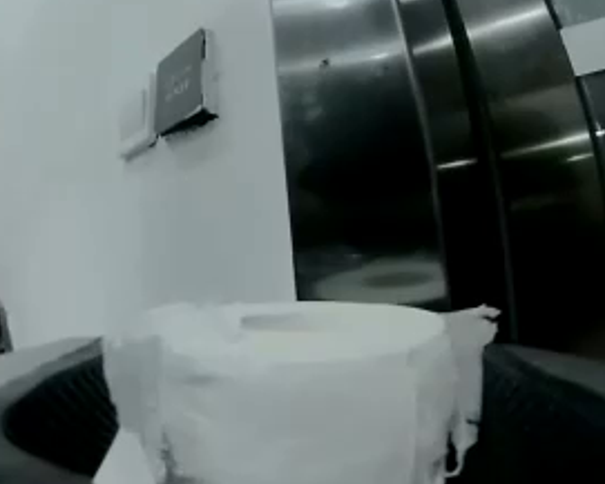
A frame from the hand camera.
From the look of it, the surface at (x=429, y=132) is 13 centimeters from the camera.
From the look of it, the surface at (x=360, y=279) is 15 centimeters from the camera.
From the look of it, the surface at (x=99, y=315) is 42 centimeters from the camera.
From the look of it, the surface at (x=77, y=217) is 47 centimeters from the camera.
From the look of it, the surface at (x=181, y=16) is 31 centimeters from the camera.
From the look of it, the surface at (x=289, y=90) is 16 centimeters from the camera.
